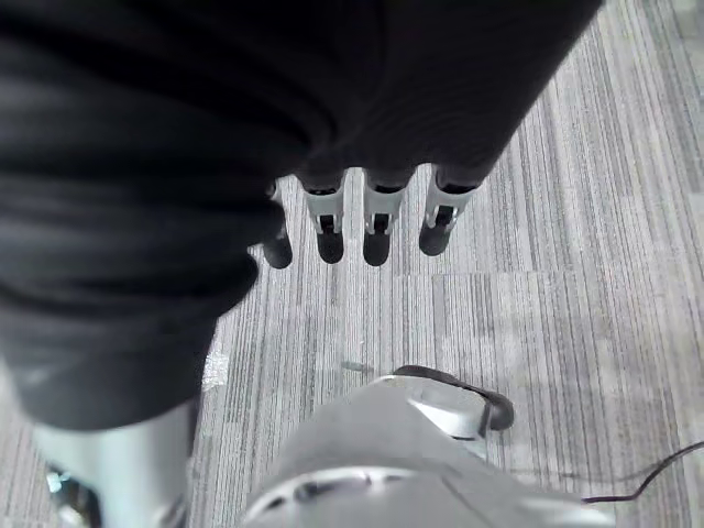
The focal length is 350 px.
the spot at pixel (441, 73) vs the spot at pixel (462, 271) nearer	the spot at pixel (441, 73)
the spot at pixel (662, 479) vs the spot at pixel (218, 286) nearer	the spot at pixel (218, 286)
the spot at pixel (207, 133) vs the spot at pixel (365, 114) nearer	the spot at pixel (207, 133)
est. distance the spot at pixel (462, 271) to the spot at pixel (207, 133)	60.8 cm
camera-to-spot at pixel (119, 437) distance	6.9 cm
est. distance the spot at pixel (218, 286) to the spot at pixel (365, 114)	4.8 cm
